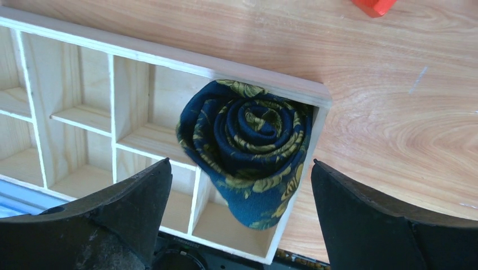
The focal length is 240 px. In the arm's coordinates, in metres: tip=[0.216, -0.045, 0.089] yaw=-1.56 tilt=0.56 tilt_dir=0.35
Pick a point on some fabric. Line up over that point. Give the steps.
Fabric: at (244, 127)
Going straight down, the gripper lands at: (241, 163)
Offset right in the image ≈ -0.002 m
Offset up in the image ≈ 0.018 m
Image right, in the arm's axes = (cos(yaw), sin(yaw)) = (cos(-1.56), sin(-1.56)) = (0.011, -1.000)
Image up, in the arm's axes = (-sin(yaw), cos(yaw)) = (1.000, 0.011)
Move = offset right * image right + offset up * image up = -0.002 * (0.011, -1.000) + 0.018 * (1.000, 0.011) = (0.018, 0.002) m
Goal = tip + move = (0.216, -0.045) + (0.018, 0.002) = (0.234, -0.043) m
Distance to move = sqrt(0.018^2 + 0.002^2) = 0.018 m
Already lined up (within 0.02 m)? 0.018 < 0.02, so yes
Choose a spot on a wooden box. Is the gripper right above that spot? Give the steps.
Wooden box: at (98, 86)
Going straight down, the gripper lands at: (241, 163)
Offset right in the image ≈ -0.163 m
Offset up in the image ≈ 0.027 m
Image right, in the arm's axes = (cos(yaw), sin(yaw)) = (cos(-1.56), sin(-1.56)) = (0.011, -1.000)
Image up, in the arm's axes = (-sin(yaw), cos(yaw)) = (1.000, 0.011)
Move = offset right * image right + offset up * image up = -0.163 * (0.011, -1.000) + 0.027 * (1.000, 0.011) = (0.025, 0.163) m
Goal = tip + move = (0.216, -0.045) + (0.025, 0.163) = (0.241, 0.118) m
Distance to move = sqrt(0.025^2 + 0.163^2) = 0.165 m
Lined up (within 0.02 m)? 0.165 >= 0.02, so no
